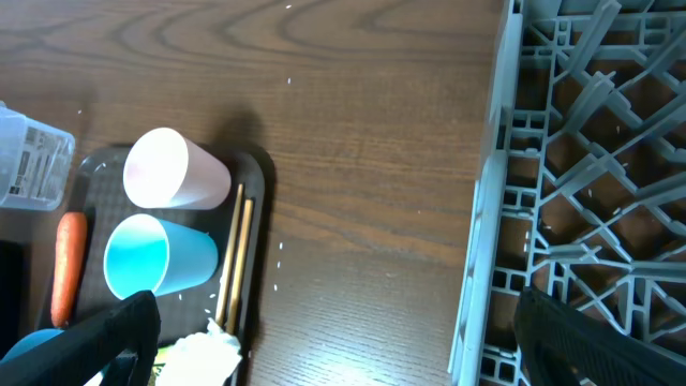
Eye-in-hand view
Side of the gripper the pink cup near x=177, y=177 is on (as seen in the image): left
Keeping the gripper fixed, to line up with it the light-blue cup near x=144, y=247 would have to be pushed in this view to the right.
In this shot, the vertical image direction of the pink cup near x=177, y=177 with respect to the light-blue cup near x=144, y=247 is up.
